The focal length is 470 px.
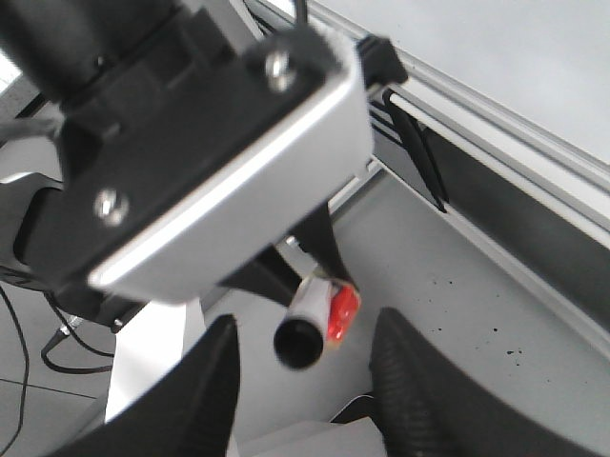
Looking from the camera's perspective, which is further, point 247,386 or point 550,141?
point 247,386

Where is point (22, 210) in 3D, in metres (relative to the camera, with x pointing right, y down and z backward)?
(-0.215, -0.006, -0.353)

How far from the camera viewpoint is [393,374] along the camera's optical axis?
9.6 cm

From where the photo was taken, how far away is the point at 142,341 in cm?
50.5

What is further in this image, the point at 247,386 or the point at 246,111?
the point at 247,386

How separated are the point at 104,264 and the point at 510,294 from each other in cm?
110.1

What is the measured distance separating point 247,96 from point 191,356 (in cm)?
5.3

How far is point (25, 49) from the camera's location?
13.1 centimetres

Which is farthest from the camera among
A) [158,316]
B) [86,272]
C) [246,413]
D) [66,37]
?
[246,413]

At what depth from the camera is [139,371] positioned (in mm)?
488

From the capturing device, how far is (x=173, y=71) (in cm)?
13.4

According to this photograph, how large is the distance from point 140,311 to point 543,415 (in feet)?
2.643

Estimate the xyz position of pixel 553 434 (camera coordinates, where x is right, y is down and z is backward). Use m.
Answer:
(0.034, 0.030, -0.066)

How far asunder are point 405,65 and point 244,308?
1113mm

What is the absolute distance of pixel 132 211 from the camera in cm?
8.7

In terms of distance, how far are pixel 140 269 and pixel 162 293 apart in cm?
1.2

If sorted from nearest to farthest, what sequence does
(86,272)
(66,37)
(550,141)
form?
(86,272), (66,37), (550,141)

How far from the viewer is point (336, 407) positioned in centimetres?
113.5

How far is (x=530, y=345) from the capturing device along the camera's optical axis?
99.0 centimetres

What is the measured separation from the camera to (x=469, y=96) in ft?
1.137

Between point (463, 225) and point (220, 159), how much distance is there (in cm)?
68.3

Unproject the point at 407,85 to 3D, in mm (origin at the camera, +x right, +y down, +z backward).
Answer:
(94, -127, -445)

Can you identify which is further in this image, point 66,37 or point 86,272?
point 66,37
